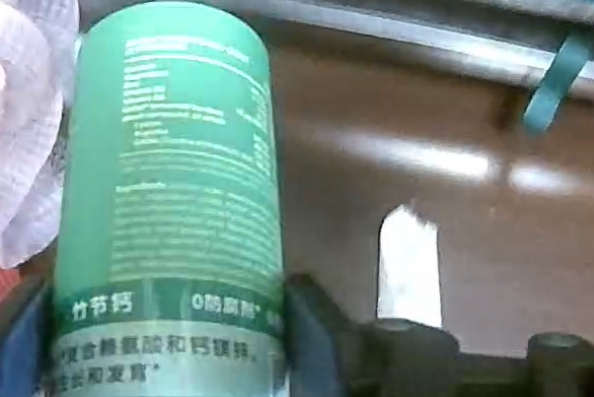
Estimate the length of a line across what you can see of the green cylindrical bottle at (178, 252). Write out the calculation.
Physical size ≈ 4.0 cm
Endpoints: (57, 252), (282, 252)
Apparent size = 282 - 57 = 225 px
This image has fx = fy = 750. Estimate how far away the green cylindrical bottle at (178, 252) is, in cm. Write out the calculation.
Depth = focal length × physical size / apparent size = 750 × 4.0 / 225 = 13.3 cm
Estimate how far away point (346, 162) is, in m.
0.49
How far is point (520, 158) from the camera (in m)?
0.46
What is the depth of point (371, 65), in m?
0.51
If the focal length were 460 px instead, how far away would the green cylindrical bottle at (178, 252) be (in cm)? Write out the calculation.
Depth = focal length × physical size / apparent size = 460 × 4.0 / 225 = 8.2 cm
